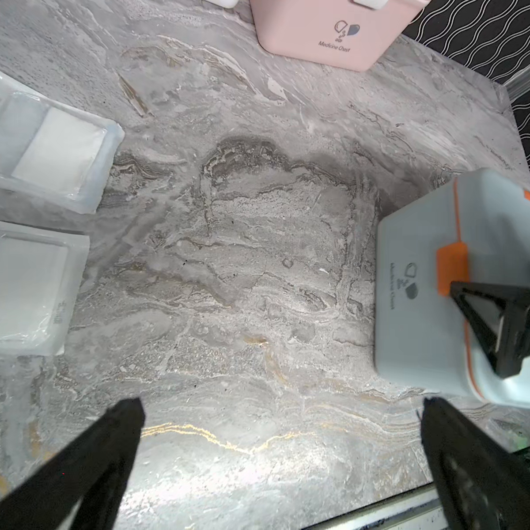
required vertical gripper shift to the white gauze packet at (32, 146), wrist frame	0.047 m up
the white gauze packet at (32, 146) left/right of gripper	left
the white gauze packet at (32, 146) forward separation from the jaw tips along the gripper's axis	0.210 m
